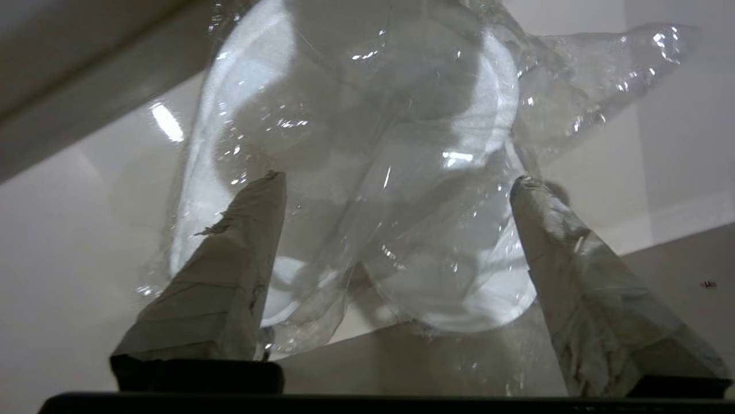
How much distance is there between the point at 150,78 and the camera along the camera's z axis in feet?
0.63

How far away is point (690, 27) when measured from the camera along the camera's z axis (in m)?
0.16

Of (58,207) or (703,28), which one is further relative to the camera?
(58,207)

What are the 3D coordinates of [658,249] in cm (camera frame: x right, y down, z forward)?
(18.1, 2.5, 22.6)

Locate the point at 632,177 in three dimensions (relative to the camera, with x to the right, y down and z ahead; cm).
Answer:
(14.9, -1.7, 20.5)

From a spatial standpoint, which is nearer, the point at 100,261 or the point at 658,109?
the point at 658,109

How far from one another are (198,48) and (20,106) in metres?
0.10

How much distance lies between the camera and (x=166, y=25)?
179 millimetres

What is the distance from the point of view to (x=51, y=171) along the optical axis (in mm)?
218

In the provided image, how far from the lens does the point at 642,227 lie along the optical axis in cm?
22.2

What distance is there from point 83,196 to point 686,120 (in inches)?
13.55

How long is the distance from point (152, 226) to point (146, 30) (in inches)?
4.74

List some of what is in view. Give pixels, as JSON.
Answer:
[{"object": "bagged white slippers", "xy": [367, 150]}]

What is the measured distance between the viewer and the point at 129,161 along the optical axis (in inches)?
8.43

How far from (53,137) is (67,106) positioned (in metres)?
0.02

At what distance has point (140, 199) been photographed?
0.23 m

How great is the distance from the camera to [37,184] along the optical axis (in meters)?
0.22
